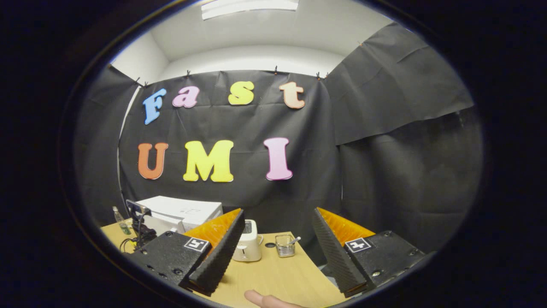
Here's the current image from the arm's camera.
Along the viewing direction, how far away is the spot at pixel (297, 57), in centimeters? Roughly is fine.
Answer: 112 cm
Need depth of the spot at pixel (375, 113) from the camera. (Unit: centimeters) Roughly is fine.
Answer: 54 cm
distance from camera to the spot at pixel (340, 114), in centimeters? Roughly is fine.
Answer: 88 cm
